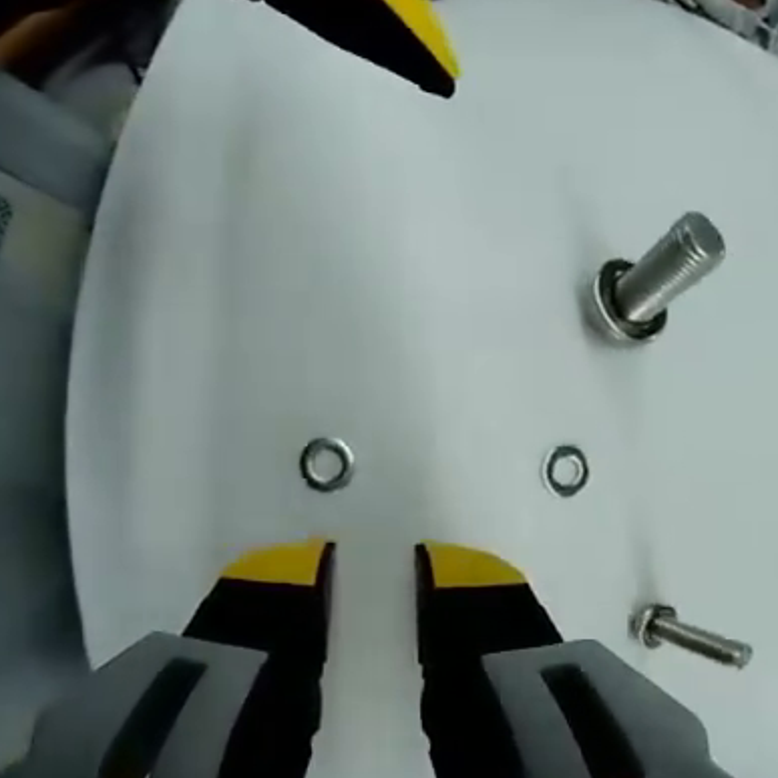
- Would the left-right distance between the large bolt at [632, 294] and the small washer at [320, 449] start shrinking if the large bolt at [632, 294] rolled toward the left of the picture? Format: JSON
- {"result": "yes"}
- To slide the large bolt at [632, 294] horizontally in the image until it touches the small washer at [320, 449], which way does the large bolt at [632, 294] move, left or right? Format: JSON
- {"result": "left"}
